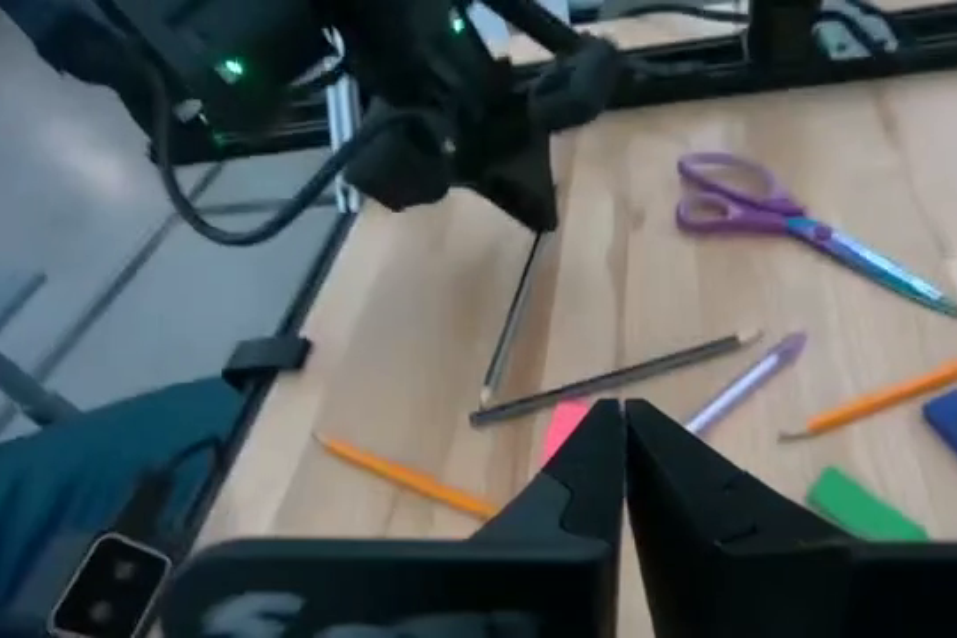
**Answer left or right: which side of the dark pencil seen at 729,344 is the hand on in the photo?**
left

**Please say whether the dark pencil seen at 729,344 appears left or right of the thin pencil seen at 390,470 in the photo.**
right

**To bring the purple pen seen at 784,353 to the thin pencil seen at 390,470, should the robot move it toward the left or the right side of the image?**
left

**The purple pen seen at 784,353 won't move. To reach it, does the thin pencil seen at 390,470 go up or down in the image?**
up

**which way does the dark pencil seen at 729,344 move in the image to get to the thin pencil seen at 390,470, up or down?**
down

